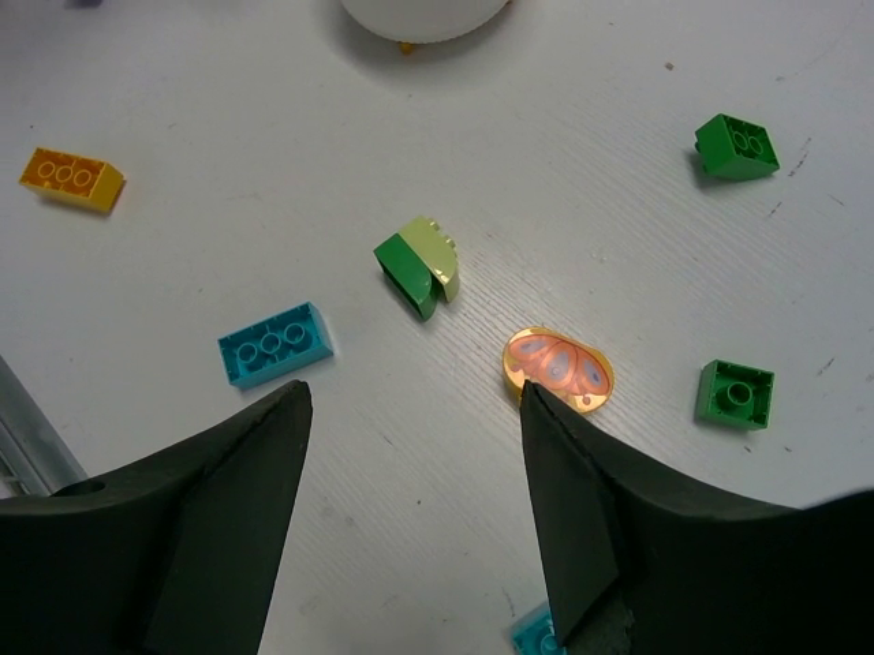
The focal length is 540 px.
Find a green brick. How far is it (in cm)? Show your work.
Pixel: (735, 392)
Endpoints: (729, 424), (742, 366)
Size in the image = √((742 - 729)² + (424 - 366)²) = 59 px
Physical size ≈ 3.4 cm
Depth = focal length × physical size / size in the image = 540 × 3.4 / 59 = 31.1 cm
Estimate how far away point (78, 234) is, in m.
0.40
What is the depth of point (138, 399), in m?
0.36
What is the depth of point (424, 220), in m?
0.33
